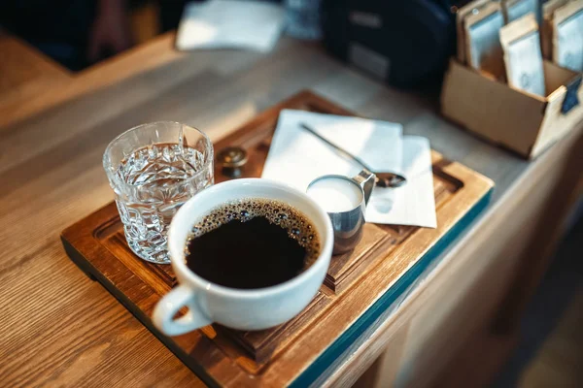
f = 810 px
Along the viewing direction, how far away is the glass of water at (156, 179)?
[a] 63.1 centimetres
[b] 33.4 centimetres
[a] 63.1 centimetres
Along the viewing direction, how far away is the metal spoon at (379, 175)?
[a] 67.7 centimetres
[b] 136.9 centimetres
[a] 67.7 centimetres
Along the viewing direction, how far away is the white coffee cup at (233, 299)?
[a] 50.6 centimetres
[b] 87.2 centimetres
[a] 50.6 centimetres
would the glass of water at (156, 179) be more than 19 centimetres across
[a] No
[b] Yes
[a] No
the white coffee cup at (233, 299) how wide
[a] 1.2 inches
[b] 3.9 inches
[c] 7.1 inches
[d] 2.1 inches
[b] 3.9 inches
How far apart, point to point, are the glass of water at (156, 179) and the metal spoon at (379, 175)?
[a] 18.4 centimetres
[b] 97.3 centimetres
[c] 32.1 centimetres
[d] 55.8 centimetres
[a] 18.4 centimetres
